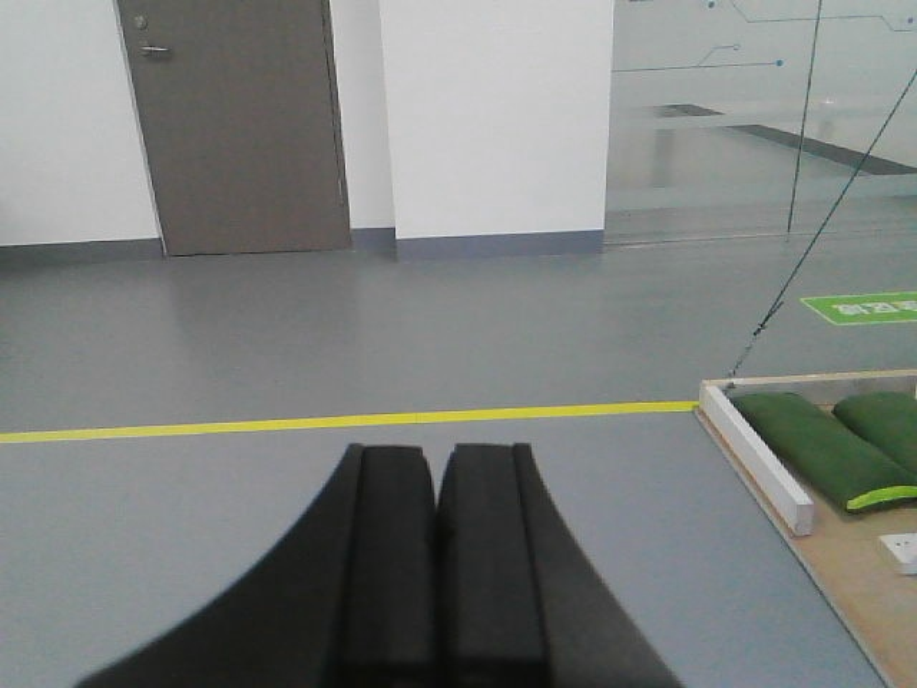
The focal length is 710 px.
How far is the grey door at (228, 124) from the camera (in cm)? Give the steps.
Actual span: about 91.7 cm
Edge pixels: (141, 132), (340, 115)
Span in pixels = sqrt((340 - 141)^2 + (132 - 115)^2) = 200 px
Distance from the camera = focal length * actual span / span in pixels = 710 * 91.7 / 200 = 325.5 cm
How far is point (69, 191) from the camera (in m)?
3.383
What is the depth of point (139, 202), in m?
3.414
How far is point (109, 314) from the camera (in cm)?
283.8
